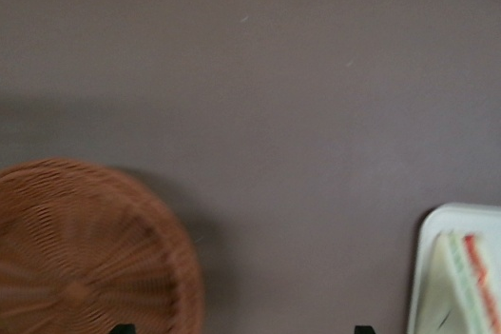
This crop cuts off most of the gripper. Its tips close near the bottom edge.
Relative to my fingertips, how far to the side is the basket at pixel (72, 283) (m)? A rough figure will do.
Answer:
From here, 0.22 m to the left.
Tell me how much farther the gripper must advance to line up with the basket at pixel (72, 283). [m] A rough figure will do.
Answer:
Roughly 0.25 m ahead of the tips.
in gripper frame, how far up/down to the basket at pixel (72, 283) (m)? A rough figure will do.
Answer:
Go 0.07 m down.
